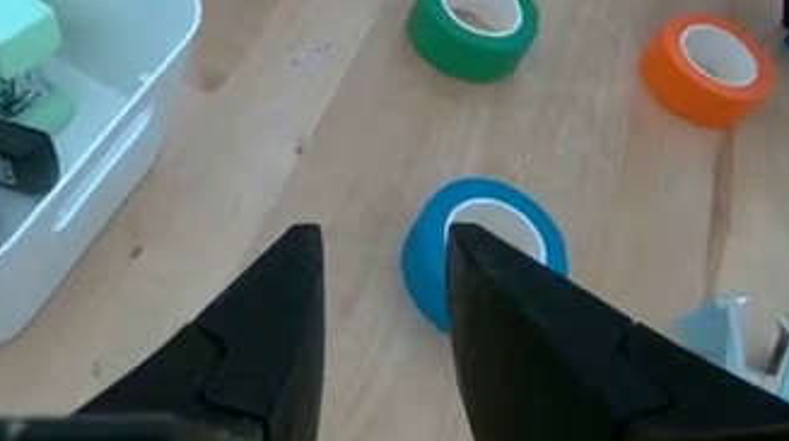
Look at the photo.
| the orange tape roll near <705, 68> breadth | 2.3 inches. |
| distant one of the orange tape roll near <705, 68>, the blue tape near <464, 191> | The orange tape roll. |
